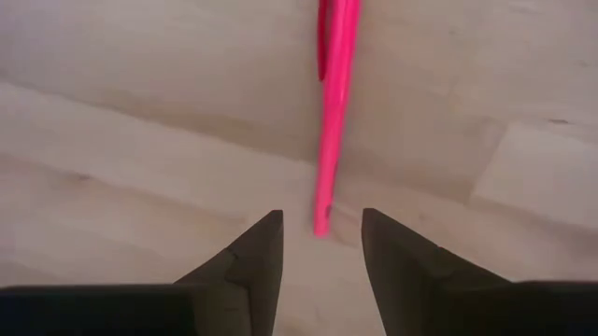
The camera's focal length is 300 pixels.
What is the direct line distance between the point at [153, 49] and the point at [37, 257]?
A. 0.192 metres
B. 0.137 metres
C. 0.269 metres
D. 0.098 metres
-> A. 0.192 metres
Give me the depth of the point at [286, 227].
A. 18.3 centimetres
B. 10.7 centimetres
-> A. 18.3 centimetres
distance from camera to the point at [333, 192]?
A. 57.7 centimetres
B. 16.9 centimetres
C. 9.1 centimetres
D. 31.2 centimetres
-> B. 16.9 centimetres
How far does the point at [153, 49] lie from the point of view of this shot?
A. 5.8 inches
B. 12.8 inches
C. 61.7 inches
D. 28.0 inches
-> A. 5.8 inches
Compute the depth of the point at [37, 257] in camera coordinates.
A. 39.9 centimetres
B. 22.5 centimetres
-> B. 22.5 centimetres
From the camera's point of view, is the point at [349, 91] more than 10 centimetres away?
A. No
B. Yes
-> B. Yes
